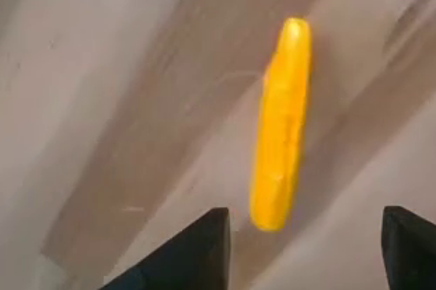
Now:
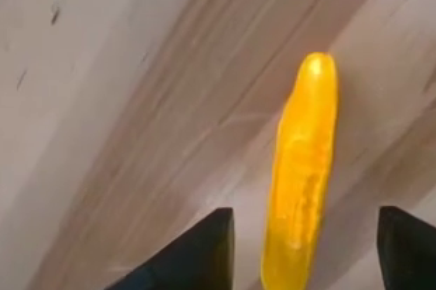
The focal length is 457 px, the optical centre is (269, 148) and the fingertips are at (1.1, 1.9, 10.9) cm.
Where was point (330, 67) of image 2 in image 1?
[305, 30]
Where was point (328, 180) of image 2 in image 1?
[305, 121]
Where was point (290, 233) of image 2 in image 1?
[274, 166]
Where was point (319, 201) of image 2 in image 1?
[298, 138]
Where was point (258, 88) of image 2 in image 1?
[248, 50]
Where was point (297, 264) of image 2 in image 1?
[281, 193]
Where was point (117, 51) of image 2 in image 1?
[133, 18]
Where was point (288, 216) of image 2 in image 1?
[272, 152]
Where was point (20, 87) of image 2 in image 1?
[53, 48]
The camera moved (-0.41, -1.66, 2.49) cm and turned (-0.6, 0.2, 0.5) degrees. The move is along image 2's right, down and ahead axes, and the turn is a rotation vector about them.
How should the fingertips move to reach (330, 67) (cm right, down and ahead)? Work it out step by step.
Same point in image 1: (305, 30)
Lens distortion: small
Corrected for the turn = (305, 30) rotated by (0.6, -0.2, -0.5) degrees = (302, 25)
Shift in y = 25 - 67 = -42 px
Pixels from centre = 25 - 148 = -123 px
Depth = (focal length * move down - pixels from centre * move ahead) / shift = (457 * (-1.66) - (-123) * 2.49) / (-42) = (-758.62 - (-306.27)) / (-42) = -452.35 / (-42) = 10.8 cm
Right of the camera = (x - centre x) * depth / focal length = (330 - 269) * 10.8 / 457 = 1.4 cm
Down from the camera = (y - centre y) * depth / focal length = (67 - 148) * 10.8 / 457 = -1.9 cm
Offset = (right, down, depth) - fingertips = (1.4, -1.9, 10.8) - (1.1, 1.9, 10.9) = (0.3, -3.8, -0.1) cm
Between the fingers? no
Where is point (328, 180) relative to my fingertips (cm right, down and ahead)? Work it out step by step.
Same point in image 1: (305, 121)
Lens distortion: small
Corrected for the turn = (305, 121) rotated by (0.6, -0.2, -0.5) degrees = (303, 116)
Shift in y = 116 - 180 = -64 px
Pixels from centre = 116 - 148 = -32 px
Depth = (focal length * move down - pixels from centre * move ahead) / shift = (457 * (-1.66) - (-32) * 2.49) / (-64) = (-758.62 - (-79.68)) / (-64) = -678.94 / (-64) = 10.6 cm
Right of the camera = (x - centre x) * depth / focal length = (328 - 269) * 10.6 / 457 = 1.4 cm
Down from the camera = (y - centre y) * depth / focal length = (180 - 148) * 10.6 / 457 = 0.7 cm
Offset = (right, down, depth) - fingertips = (1.4, 0.7, 10.6) - (1.1, 1.9, 10.9) = (0.3, -1.2, -0.3) cm
Between the fingers? maybe
